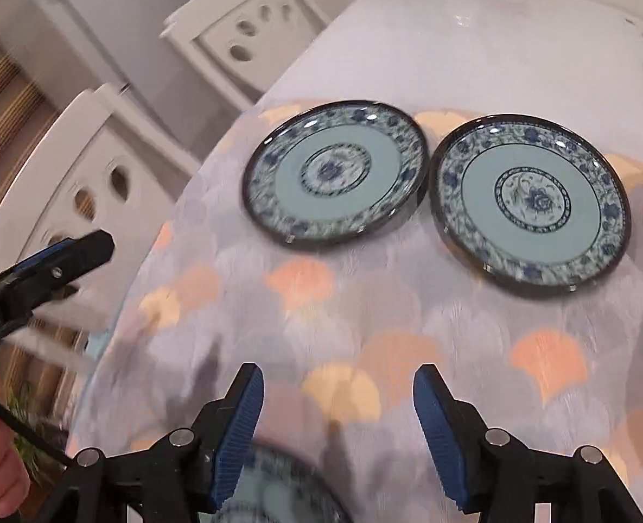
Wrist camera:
How far from the camera would you say the spot at (320, 259) is? approx. 24.8 centimeters
Checking: how far is the spot at (350, 209) from my camera right now? approx. 26.1 centimeters
What's the depth to the spot at (418, 256)? approx. 22.5 centimeters
farther from camera: the spot at (270, 134) or the spot at (523, 321)? the spot at (270, 134)
Distance of the spot at (438, 277) from the lens? approx. 21.3 centimeters
Distance from the spot at (438, 277) to the spot at (346, 395)? approx. 9.8 centimeters
